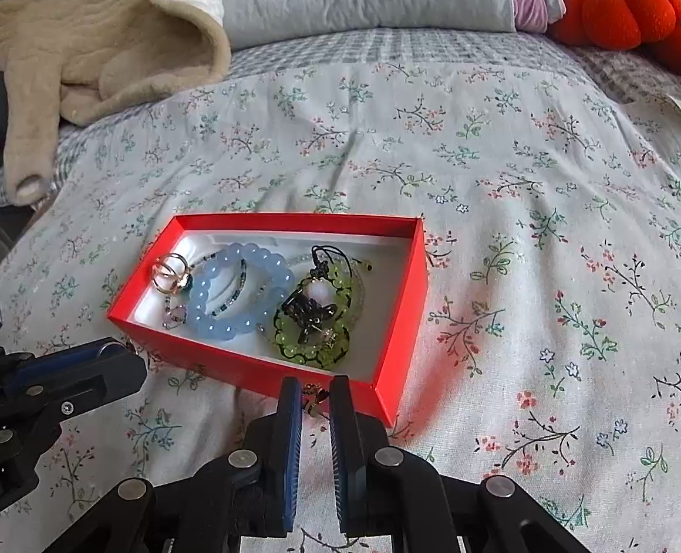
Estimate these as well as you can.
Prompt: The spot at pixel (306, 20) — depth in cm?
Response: approximately 58 centimetres

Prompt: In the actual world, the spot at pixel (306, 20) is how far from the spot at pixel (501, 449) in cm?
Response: approximately 75 centimetres

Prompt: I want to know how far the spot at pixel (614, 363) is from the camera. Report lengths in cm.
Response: approximately 16 centimetres

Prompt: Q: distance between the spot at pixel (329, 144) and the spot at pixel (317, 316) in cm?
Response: approximately 27 centimetres

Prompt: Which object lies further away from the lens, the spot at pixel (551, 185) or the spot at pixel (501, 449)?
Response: the spot at pixel (551, 185)

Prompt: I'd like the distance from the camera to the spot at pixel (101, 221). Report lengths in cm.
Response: approximately 37 centimetres

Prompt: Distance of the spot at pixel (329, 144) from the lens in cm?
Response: approximately 38 centimetres

